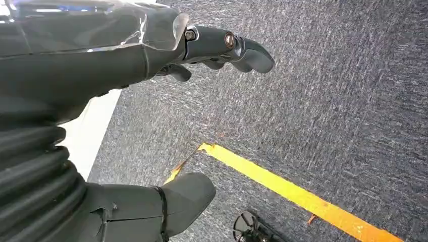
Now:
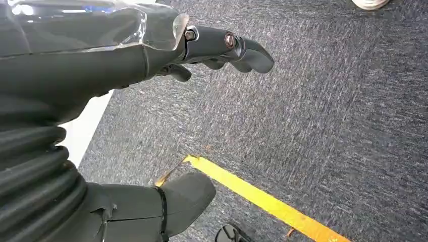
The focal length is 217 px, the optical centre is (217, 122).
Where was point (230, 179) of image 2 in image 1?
[247, 166]
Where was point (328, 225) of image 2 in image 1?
[353, 212]
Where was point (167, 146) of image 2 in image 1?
[181, 134]
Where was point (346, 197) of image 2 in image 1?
[373, 183]
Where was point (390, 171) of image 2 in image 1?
[423, 155]
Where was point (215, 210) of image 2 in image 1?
[233, 197]
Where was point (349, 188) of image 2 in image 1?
[376, 173]
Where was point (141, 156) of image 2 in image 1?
[156, 145]
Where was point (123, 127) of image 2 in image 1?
[136, 117]
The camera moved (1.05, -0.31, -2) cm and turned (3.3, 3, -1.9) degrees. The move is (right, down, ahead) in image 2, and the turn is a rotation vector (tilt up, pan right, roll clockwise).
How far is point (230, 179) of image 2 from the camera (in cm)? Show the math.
Same point in image 1: (247, 166)
Lens distortion: small
With the camera's turn undone = (247, 166) rotated by (-3.3, -3, 1.9) degrees = (234, 180)
Shift in x = 234 − 230 = 4 px, too small to triangulate
Estimated depth ≈ 64.2 cm
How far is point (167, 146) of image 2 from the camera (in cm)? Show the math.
Same point in image 1: (181, 134)
Lens distortion: small
With the camera's turn undone = (181, 134) rotated by (-3.3, -3, 1.9) degrees = (168, 145)
Shift in x = 168 − 167 = 1 px, too small to triangulate
Estimated depth ≈ 80.1 cm
